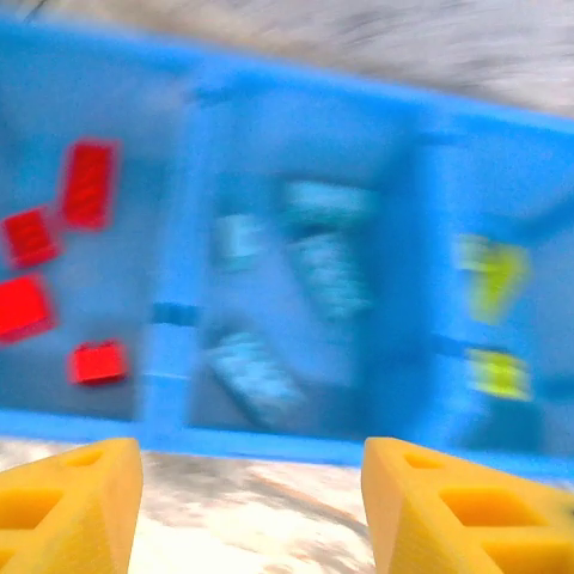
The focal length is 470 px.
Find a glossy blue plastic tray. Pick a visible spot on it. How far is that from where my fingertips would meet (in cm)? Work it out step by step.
Where the fingertips would meet: pixel (251, 464), depth ≈ 9.3 cm
Glossy blue plastic tray: pixel (217, 128), depth ≈ 27.5 cm
Ahead = object depth - fingertip depth = 27.5 - 9.3 = 18.2 cm
Right of the fingertips ≈ -1.8 cm
Down from the fingertips ≈ -12.8 cm
Straight-line distance = sqrt(ahead^2 + right^2 + down^2) = sqrt(18.2^2 + (-1.8)^2 + (-12.8)^2) = 22.3 cm
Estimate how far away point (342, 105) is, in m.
0.311
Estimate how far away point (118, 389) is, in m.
0.324
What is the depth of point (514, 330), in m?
0.389
